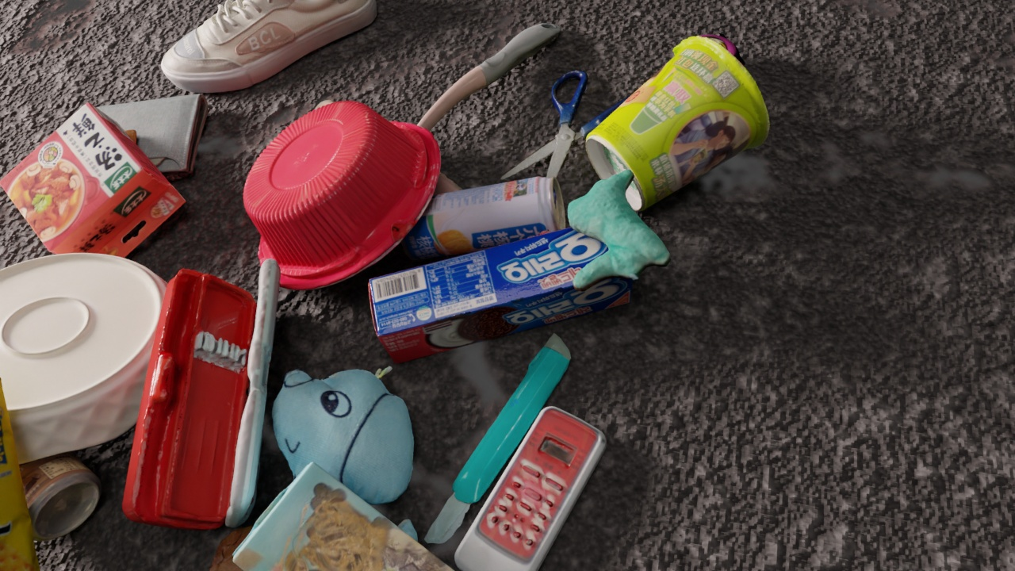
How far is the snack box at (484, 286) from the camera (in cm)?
58.6
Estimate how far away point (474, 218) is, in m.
0.588
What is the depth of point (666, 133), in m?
0.566
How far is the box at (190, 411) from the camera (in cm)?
54.9
